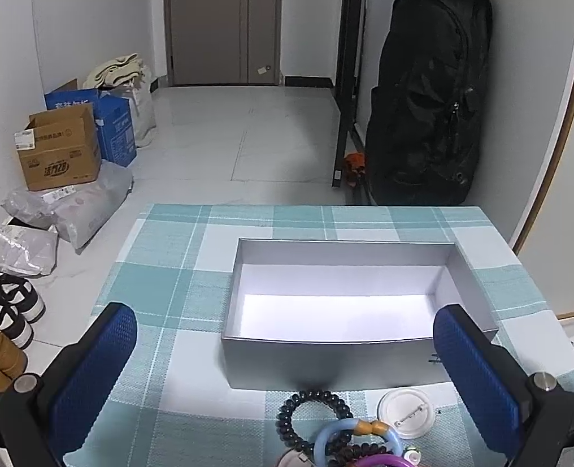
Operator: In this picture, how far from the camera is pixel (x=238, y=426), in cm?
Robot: 20.7 cm
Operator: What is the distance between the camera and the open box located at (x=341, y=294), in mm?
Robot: 304 mm
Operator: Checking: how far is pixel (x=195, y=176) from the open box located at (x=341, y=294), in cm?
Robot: 112.1 cm
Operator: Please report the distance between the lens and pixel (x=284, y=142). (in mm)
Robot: 1594 mm
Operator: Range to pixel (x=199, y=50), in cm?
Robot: 221.7 cm
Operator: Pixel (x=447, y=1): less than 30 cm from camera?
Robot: no
